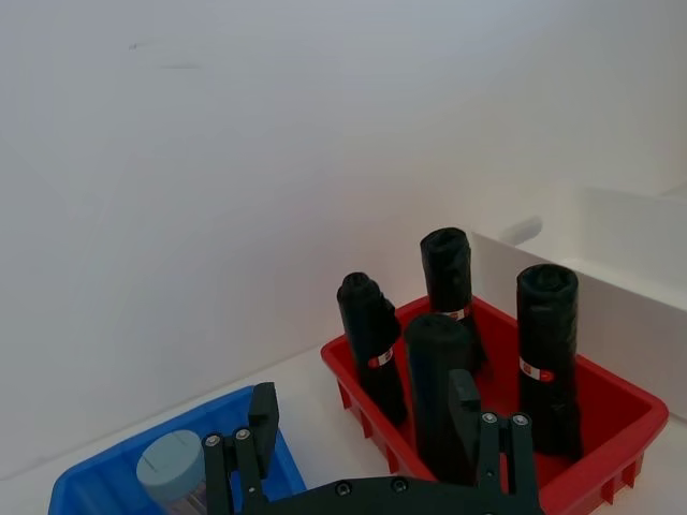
i need the depth for the spot at <145, 297>
A rough figure will do.
Answer:
Maybe 442 mm.
Taking 600 mm as the threshold, is the spot at <28, 400> beyond it from the camera? Answer yes or no.
Answer:
no
does the camera sit more than 200 mm from the spot at <126, 101>
Answer yes or no.
Answer:
yes
Estimate, in the real 3D scene, the distance from the spot at <28, 400> to the spot at <418, 271>. A rough figure will do.
Answer:
Approximately 468 mm.
What's the as-the-crow-flies distance from the spot at <254, 45> to the spot at <444, 496>? A rough figure will do.
Answer:
Around 412 mm, point to point.
The spot at <444, 496> and the spot at <117, 420>: which is further from the camera?
Answer:
Looks like the spot at <117, 420>.
Say the depth of the spot at <254, 45>. A rough figure will do.
Answer:
The camera is 411 mm from the spot at <254, 45>.
What depth does the camera see the spot at <418, 271> at? A rough figure will do.
Answer:
Roughly 586 mm.
